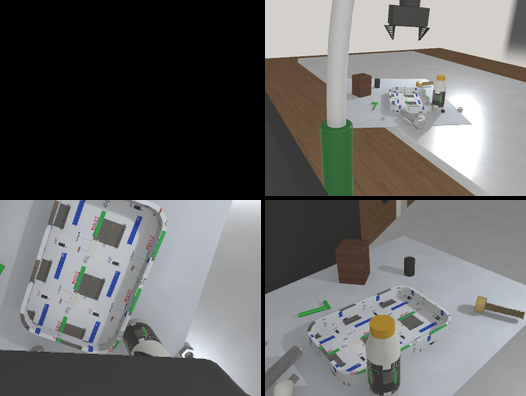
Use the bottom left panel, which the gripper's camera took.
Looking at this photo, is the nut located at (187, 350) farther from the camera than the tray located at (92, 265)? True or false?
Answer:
True
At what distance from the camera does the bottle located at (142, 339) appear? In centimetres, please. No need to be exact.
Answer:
33 cm
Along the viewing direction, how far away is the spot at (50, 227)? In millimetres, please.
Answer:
313 mm
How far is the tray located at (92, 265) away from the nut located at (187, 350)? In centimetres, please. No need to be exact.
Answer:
19 cm
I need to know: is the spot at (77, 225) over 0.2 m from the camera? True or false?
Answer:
True
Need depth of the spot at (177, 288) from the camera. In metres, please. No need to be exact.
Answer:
0.40 m
